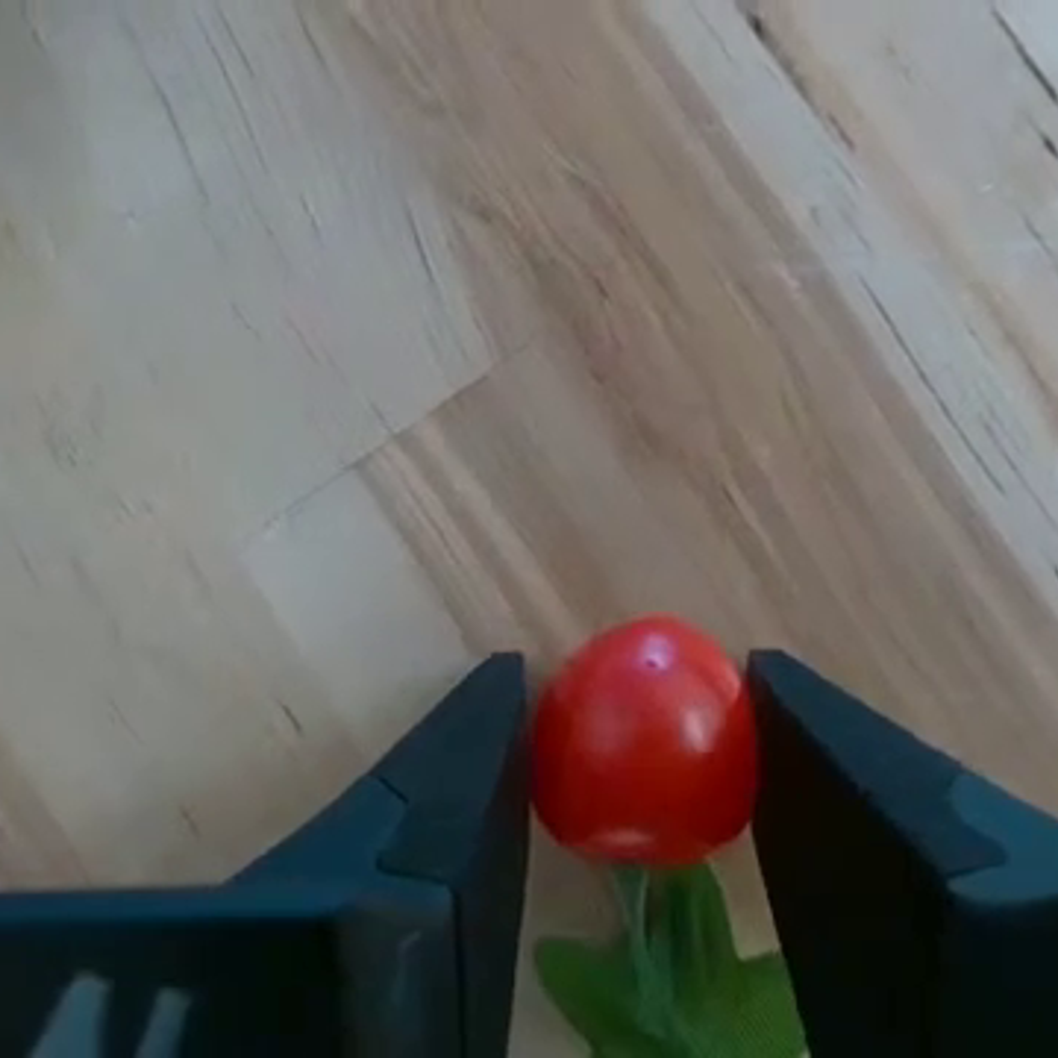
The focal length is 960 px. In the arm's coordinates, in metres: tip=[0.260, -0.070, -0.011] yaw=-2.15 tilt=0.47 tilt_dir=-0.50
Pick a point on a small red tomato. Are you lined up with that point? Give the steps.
Small red tomato: pixel (645, 750)
Spot straight below the gripper: (645, 696)
Error right in the picture ≈ 0.000 m
Error up in the picture ≈ -0.005 m
Picture right, in the arm's axes = (cos(yaw), sin(yaw)) = (cos(-2.15), sin(-2.15)) = (-0.547, -0.837)
Picture up, in the arm's axes = (-sin(yaw), cos(yaw)) = (0.837, -0.547)
Move = error right * picture right + error up * picture up = 0.000 * (-0.547, -0.837) + (-0.005) * (0.837, -0.547) = (-0.004, 0.003) m
Goal = tip + move = (0.260, -0.070) + (-0.004, 0.003) = (0.256, -0.067) m
Length of the move = sqrt((-0.004)^2 + 0.003^2) = 0.005 m
Lined up (within 0.02 m)? 0.005 < 0.02, so yes
